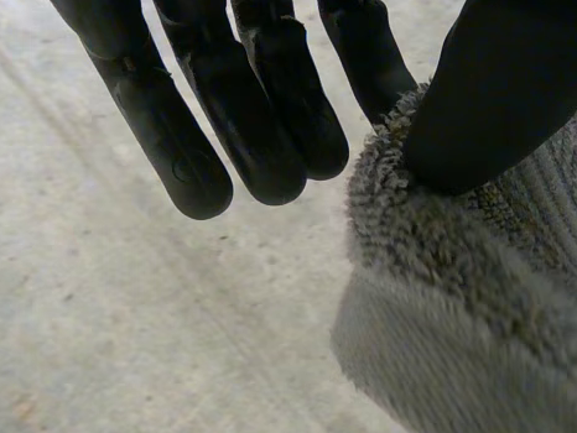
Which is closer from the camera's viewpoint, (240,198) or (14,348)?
(14,348)

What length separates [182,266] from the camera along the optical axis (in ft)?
2.342

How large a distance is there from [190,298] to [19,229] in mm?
245

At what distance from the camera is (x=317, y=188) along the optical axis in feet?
2.594

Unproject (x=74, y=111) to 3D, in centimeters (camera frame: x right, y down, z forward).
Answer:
(-31.7, -15.6, 74.7)

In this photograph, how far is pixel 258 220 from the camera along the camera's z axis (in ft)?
2.476

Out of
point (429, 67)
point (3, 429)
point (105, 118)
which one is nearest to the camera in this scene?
point (3, 429)

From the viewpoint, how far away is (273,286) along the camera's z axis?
73.0 centimetres

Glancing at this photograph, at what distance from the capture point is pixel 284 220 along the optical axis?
76.3cm

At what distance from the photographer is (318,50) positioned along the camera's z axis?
2.837 feet

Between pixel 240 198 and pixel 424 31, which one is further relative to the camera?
pixel 424 31

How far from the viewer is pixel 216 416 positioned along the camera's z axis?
0.665 metres

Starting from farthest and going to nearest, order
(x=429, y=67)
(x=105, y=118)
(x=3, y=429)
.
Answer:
(x=429, y=67)
(x=105, y=118)
(x=3, y=429)

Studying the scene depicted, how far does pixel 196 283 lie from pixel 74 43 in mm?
424

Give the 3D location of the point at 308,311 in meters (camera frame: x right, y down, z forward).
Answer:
(0.031, 0.141, 0.730)

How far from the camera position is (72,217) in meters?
0.703

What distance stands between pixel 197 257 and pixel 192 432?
0.234 metres

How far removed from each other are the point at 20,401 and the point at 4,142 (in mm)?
350

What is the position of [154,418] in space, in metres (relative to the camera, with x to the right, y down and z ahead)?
(-0.174, 0.264, 0.650)

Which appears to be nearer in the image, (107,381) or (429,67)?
(107,381)

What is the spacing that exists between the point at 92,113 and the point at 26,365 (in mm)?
363

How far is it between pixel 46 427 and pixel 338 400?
378 millimetres

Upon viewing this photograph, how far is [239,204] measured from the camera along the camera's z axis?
0.756 metres
